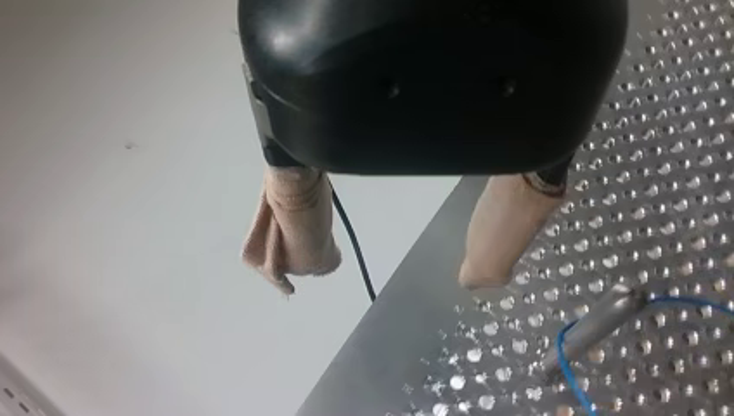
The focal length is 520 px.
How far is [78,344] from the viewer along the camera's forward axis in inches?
43.24

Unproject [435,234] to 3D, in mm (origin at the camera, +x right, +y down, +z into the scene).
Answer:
(43, 7, 362)

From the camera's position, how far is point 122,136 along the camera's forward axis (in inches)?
50.85

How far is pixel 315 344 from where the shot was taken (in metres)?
1.06

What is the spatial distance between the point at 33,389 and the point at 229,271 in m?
0.45

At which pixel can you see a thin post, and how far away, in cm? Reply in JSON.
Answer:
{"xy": [598, 321], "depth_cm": 20.0}

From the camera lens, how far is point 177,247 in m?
1.16

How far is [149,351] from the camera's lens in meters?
1.08

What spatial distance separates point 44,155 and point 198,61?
44.0 centimetres

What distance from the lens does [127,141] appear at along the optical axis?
4.210ft

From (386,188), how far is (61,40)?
3.346ft

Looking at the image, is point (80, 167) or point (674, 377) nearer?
point (674, 377)

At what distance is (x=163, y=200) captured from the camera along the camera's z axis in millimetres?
1208

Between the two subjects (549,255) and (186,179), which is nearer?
(549,255)

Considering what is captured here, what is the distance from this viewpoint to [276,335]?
1.07 m

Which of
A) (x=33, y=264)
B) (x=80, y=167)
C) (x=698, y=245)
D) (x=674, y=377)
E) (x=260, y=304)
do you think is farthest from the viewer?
(x=80, y=167)

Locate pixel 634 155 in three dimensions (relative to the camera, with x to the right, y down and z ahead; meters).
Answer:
(0.183, -0.048, 0.369)

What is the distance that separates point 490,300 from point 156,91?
123.6 cm
